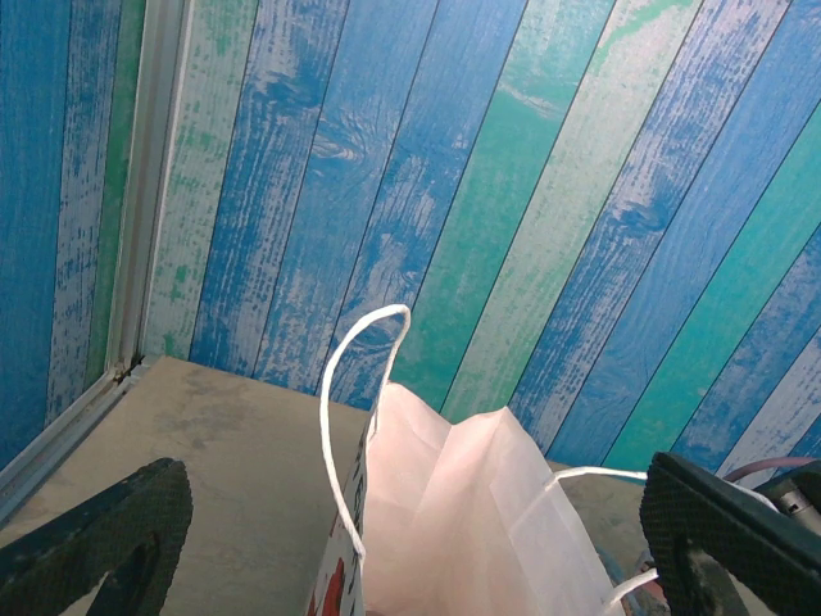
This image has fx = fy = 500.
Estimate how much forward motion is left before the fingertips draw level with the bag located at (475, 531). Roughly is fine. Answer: 17 cm
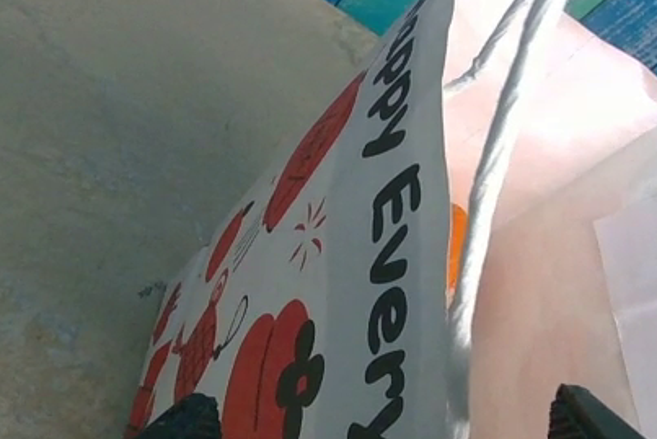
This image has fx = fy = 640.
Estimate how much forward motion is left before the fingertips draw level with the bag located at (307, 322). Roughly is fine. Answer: 5 cm
